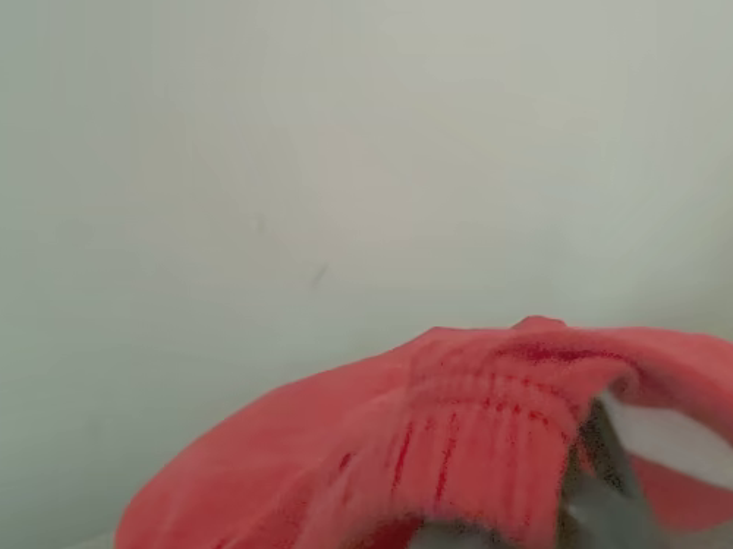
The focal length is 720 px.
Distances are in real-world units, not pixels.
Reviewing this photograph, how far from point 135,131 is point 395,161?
142mm

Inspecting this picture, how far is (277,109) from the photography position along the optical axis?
0.386m

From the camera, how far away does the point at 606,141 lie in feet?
1.668

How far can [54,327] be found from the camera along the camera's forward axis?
0.376 m

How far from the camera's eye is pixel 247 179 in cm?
39.3

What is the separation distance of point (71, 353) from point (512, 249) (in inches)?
11.24

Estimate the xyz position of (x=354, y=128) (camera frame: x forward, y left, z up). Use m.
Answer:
(0.409, 0.004, 0.080)

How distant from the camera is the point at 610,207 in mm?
538

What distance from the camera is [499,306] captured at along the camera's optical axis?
524 millimetres

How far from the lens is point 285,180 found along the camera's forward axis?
0.403m

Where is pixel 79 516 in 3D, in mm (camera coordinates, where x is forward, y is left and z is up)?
(422, 161, -138)

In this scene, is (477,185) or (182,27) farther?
(477,185)

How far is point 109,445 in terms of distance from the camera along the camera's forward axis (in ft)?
1.359

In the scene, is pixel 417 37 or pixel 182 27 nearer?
pixel 182 27

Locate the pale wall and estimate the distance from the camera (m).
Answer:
(156, 106), 0.358 m

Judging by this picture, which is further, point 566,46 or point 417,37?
point 566,46

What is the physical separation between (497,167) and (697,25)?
0.192 meters

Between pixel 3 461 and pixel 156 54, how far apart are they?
21.9 centimetres
